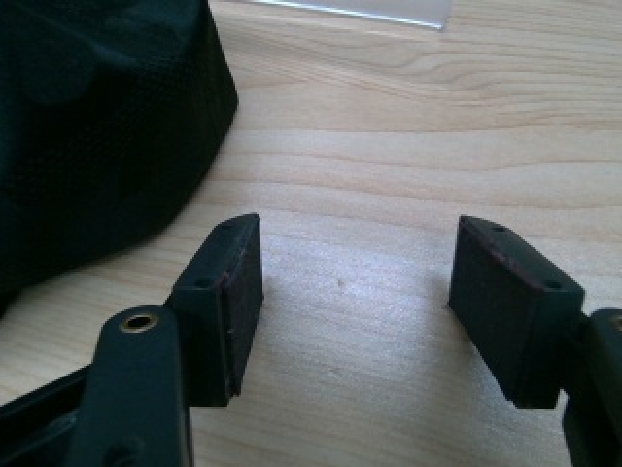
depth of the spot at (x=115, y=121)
Roughly 9 centimeters.
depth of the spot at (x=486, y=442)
Roughly 9 centimeters.
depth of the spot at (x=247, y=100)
Roughly 14 centimeters.
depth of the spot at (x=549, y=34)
Roughly 16 centimeters.
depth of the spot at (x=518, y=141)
Roughly 13 centimeters.
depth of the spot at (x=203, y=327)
Roughly 7 centimeters.
